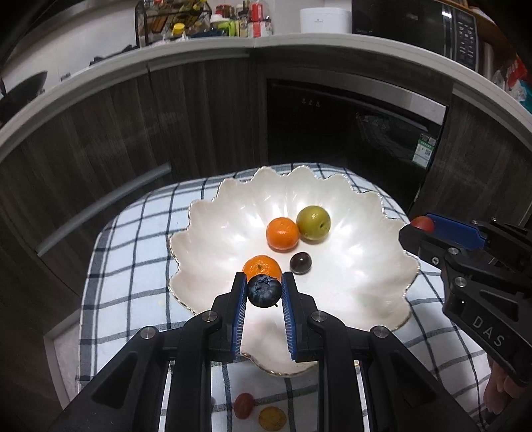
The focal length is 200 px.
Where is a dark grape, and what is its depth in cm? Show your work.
Location: (300, 263)
Endpoints: (289, 263), (311, 263)
Apparent size = 311 - 289 = 22 px
Physical size ≈ 2.7 cm
Distance = focal length × physical size / apparent size = 200 × 2.7 / 22 = 24.5 cm
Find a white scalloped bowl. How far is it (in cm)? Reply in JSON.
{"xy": [349, 299], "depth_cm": 21.7}
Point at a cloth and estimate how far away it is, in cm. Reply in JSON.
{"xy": [133, 239], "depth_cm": 29.7}
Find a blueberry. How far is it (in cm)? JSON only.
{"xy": [263, 291], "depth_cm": 11.2}
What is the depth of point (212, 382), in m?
0.16
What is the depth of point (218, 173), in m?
0.77
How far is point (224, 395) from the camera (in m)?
0.15
